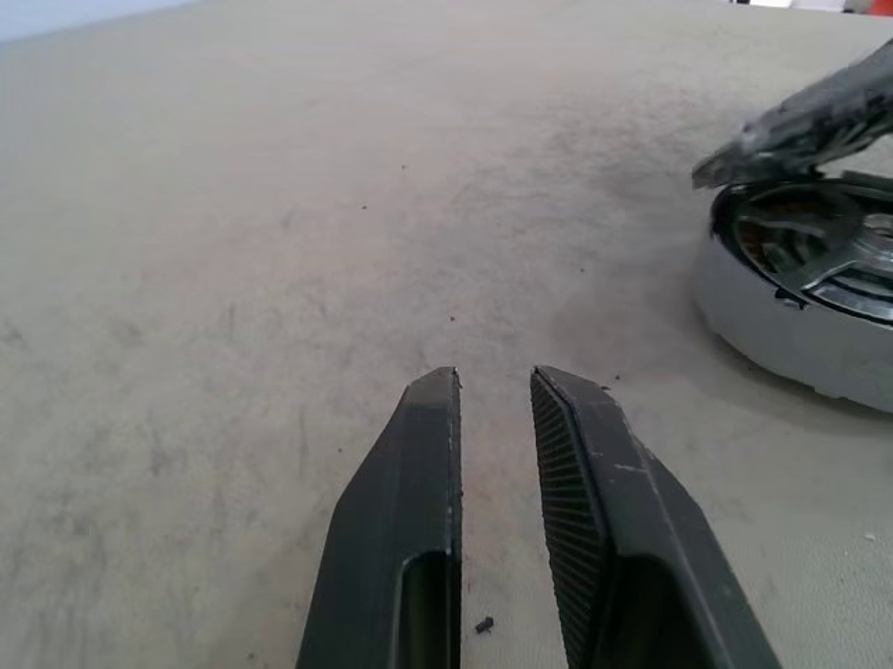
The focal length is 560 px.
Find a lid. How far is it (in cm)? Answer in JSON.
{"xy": [842, 114], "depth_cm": 15.1}
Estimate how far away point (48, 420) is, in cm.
14.8
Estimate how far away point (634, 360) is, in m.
0.161
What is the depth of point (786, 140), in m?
0.164
